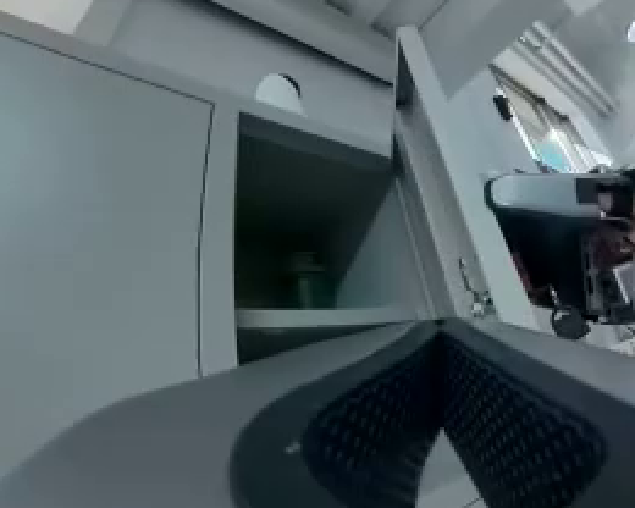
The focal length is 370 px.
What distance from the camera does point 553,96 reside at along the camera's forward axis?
4.53 m

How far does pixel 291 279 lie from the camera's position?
2.110 feet

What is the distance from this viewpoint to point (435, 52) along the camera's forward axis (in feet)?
4.47

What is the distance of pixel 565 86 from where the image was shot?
174.46 inches

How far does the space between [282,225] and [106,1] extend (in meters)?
0.86

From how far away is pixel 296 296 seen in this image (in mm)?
634

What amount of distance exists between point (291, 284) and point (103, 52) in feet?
1.41

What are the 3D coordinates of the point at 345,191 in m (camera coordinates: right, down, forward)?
(0.042, -0.097, 0.584)

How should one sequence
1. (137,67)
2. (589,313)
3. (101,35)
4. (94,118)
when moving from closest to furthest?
(589,313) < (94,118) < (137,67) < (101,35)

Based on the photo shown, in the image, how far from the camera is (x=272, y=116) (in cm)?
44.6

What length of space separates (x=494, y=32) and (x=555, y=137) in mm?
4171

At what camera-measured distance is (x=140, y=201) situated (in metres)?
0.33

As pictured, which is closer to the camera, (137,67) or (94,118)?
(94,118)

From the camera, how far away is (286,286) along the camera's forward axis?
653 mm

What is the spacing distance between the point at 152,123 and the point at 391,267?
0.36 meters

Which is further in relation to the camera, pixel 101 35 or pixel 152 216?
pixel 101 35

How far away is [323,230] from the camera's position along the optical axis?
69.3 cm

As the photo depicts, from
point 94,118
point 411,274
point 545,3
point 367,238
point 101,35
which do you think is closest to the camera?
point 94,118

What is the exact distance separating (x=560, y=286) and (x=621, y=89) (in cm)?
716.9

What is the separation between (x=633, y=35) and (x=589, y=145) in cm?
199.9

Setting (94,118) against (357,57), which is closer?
(94,118)

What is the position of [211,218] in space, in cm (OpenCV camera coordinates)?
(-10.0, -3.1, 35.8)

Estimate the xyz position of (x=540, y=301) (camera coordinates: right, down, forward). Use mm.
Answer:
(169, 46, 260)
